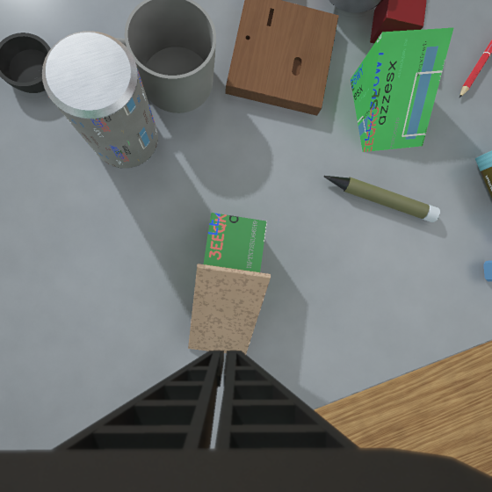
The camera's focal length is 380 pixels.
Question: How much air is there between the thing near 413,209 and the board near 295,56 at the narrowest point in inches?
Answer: 2.7 inches

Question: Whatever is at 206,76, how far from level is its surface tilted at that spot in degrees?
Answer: 88 degrees

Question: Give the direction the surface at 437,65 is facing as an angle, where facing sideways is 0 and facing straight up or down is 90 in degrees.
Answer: 47 degrees

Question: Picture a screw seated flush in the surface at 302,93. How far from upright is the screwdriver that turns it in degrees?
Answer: 0 degrees

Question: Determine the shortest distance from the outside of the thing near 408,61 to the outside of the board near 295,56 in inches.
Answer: 1.1 inches

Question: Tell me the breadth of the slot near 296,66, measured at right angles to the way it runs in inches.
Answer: 0.3 inches

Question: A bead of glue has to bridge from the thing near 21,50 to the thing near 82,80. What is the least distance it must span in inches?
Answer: 2.2 inches

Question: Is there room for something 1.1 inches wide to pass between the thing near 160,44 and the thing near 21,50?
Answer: Yes

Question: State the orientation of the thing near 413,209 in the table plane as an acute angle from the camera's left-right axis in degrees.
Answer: 18 degrees

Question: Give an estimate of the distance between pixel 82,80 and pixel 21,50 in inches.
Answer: 7.1 inches

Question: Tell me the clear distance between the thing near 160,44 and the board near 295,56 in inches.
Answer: 0.6 inches

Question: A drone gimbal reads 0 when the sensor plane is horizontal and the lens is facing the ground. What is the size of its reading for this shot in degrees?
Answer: 8 degrees

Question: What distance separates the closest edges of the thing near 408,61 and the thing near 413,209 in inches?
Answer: 1.4 inches

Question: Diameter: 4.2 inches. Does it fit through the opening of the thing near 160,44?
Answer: No

